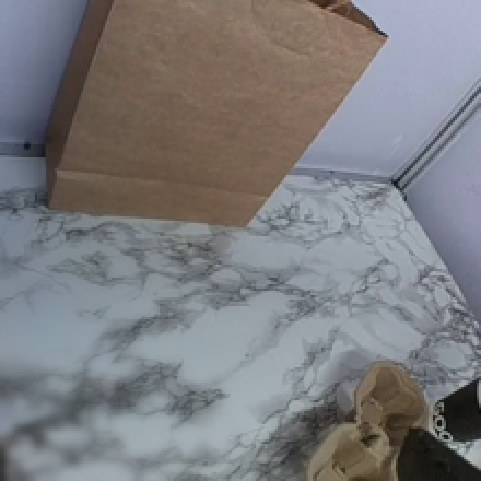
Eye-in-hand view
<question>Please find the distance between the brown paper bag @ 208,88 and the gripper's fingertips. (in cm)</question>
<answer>36.2 centimeters</answer>
